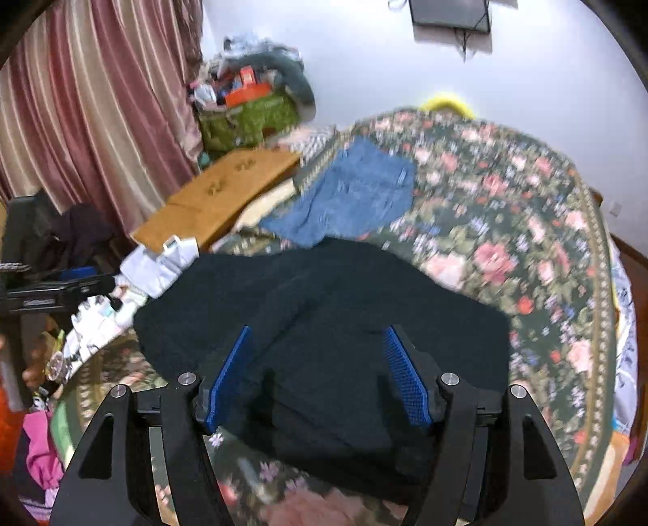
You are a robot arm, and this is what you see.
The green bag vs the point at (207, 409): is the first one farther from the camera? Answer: Yes.
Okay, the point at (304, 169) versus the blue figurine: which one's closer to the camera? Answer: Not found.
